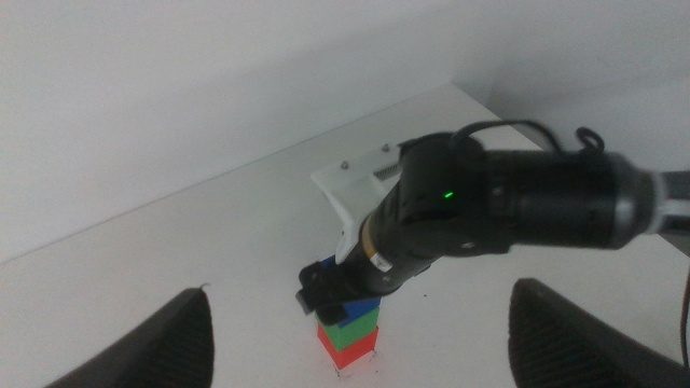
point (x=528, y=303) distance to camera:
10.7 centimetres.
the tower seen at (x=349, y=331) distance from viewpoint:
50.3 centimetres.
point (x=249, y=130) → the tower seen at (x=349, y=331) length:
37.8 centimetres.
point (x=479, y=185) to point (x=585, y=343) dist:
18.0 centimetres.
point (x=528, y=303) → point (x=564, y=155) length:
18.2 centimetres.
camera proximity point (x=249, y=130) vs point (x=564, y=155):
Point (x=564, y=155).
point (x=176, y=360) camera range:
9.5 centimetres.
